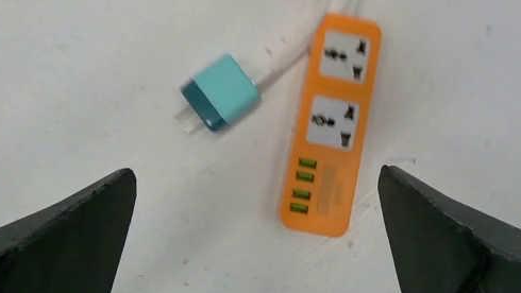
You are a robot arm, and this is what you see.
If the orange power strip drifted to the right in the image and the teal plug didn't move, would the two get closer horizontally?
(A) yes
(B) no
(B) no
In a swap of the teal plug and the orange power strip, is the teal plug's trip across the image toward the left or right?
(A) left
(B) right
(B) right
